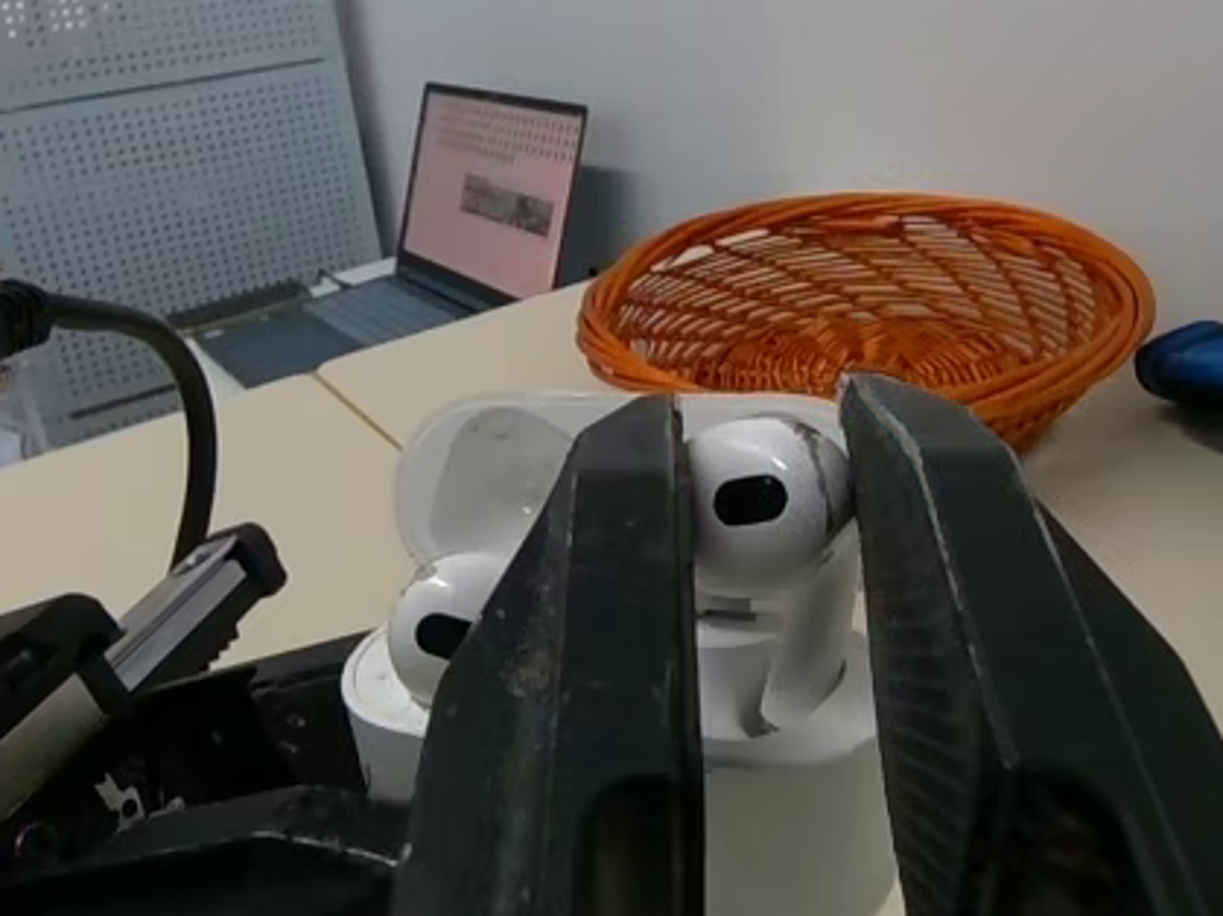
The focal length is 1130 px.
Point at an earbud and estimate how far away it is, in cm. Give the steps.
Location: (448, 596)
Endpoints: (400, 675), (469, 553)
Size in the image = sqrt((469 - 400)**2 + (675 - 553)**2) = 140 px
Physical size ~ 1.5 cm
Distance from the camera = focal length * physical size / size in the image = 1130 * 1.5 / 140 = 12.1 cm
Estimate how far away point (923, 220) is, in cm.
69.5
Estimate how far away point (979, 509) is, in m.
0.074
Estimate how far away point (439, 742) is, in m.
0.061
